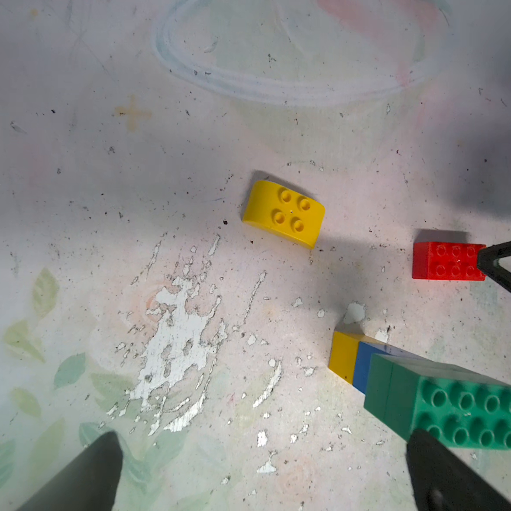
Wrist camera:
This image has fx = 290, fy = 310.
How far is the green brick @ [442, 401] laterally from where the fingertips are? No need to be exact.
Answer:
Right: 3 inches
Q: Based on the wrist camera image, which vertical direction must the end effector shift to point directly at the yellow rounded brick @ [284, 213]?
Answer:
Up
Where along the depth axis is the yellow rounded brick @ [284, 213], counting from the camera? No need to be exact.
Answer:
9 inches
gripper to the yellow rounded brick @ [284, 213]: go left or go right?
Answer:
Right
